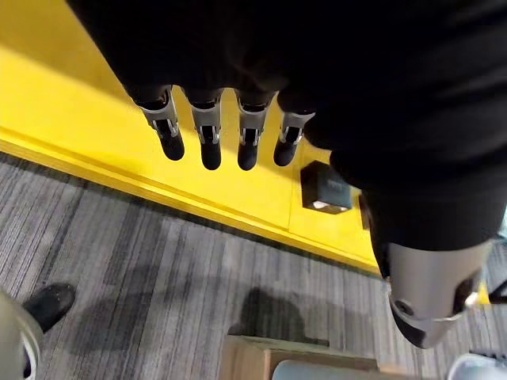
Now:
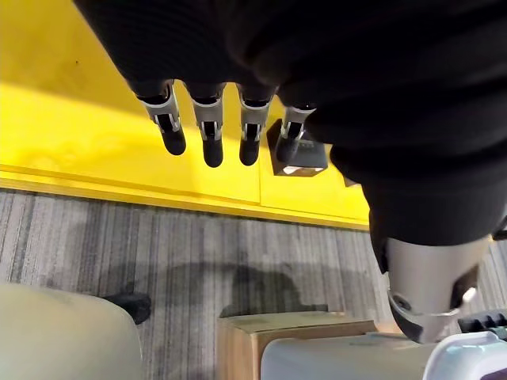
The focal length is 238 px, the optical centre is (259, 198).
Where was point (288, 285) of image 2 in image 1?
[294, 315]
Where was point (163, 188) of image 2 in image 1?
[209, 200]
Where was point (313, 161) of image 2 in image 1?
[339, 200]
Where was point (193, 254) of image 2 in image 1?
[212, 268]
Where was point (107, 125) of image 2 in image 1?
hidden
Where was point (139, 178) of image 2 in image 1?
[191, 188]
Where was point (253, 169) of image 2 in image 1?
[285, 197]
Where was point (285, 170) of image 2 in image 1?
[315, 205]
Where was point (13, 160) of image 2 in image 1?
[93, 155]
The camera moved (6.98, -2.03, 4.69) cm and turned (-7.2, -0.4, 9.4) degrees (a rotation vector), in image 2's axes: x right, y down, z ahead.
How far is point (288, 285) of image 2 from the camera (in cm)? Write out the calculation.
In image 1: (294, 315)
Lens distortion: small
Without the rotation = (294, 315) rotated by (7.2, 0.4, -9.4) degrees = (309, 273)
Disparity in x = 309 - 288 = 21 px
Pixels from centre = 309 - 259 = 50 px
Depth = (focal length * move right - pixels from centre * move ahead) / disparity = (238 * 6.98 - 50 * 4.69) / 21 = (1661.24 - 234.5) / 21 = 1426.74 / 21 = 67.9 cm
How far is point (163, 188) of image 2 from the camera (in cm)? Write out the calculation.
In image 1: (209, 200)
Lens distortion: small
Without the rotation = (209, 200) rotated by (7.2, 0.4, -9.4) degrees = (209, 178)
Disparity in x = 209 - 163 = 46 px
Pixels from centre = 209 - 259 = -50 px
Depth = (focal length * move right - pixels from centre * move ahead) / disparity = (238 * 6.98 - (-50) * 4.69) / 46 = (1661.24 - (-234.5)) / 46 = 1895.74 / 46 = 41.2 cm
